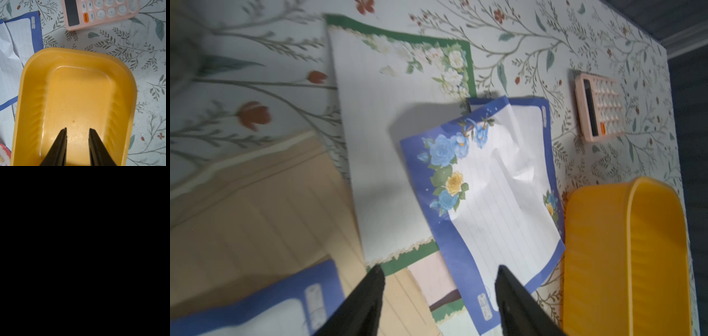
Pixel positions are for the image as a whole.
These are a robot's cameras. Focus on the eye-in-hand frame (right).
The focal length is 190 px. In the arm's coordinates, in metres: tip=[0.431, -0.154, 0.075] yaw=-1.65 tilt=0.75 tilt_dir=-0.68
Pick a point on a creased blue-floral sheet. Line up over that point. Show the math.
Creased blue-floral sheet: at (490, 189)
Where the gripper would land: (407, 249)
Gap right in the image ≈ 0.083 m
Gap up in the image ≈ 0.043 m
Image right, in the arm's axes = (cos(yaw), sin(yaw)) = (cos(-1.65), sin(-1.65)) = (-0.079, -0.997)
Image up, in the arm's axes = (-sin(yaw), cos(yaw)) = (0.997, -0.079)
Move = gap right × image right + gap up × image up = 0.083 × (-0.079, -0.997) + 0.043 × (0.997, -0.079) = (0.036, -0.086) m
Goal = tip + move = (0.431, -0.154) + (0.036, -0.086) = (0.467, -0.240) m
Distance to move = √(0.036² + (-0.086)²) = 0.093 m
Lined up before the move (within 0.02 m)? 0.093 ≥ 0.02, so no
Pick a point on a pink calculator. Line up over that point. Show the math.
Pink calculator: at (600, 107)
Where the gripper would land: (407, 249)
Gap right in the image ≈ 0.272 m
Gap up in the image ≈ 0.150 m
Image right, in the arm's axes = (cos(yaw), sin(yaw)) = (cos(-1.65), sin(-1.65)) = (-0.079, -0.997)
Image up, in the arm's axes = (-sin(yaw), cos(yaw)) = (0.997, -0.079)
Move = gap right × image right + gap up × image up = 0.272 × (-0.079, -0.997) + 0.150 × (0.997, -0.079) = (0.128, -0.283) m
Goal = tip + move = (0.431, -0.154) + (0.128, -0.283) = (0.559, -0.437) m
Distance to move = √(0.128² + (-0.283)²) = 0.311 m
Lined up before the move (within 0.02 m)? 0.311 ≥ 0.02, so no
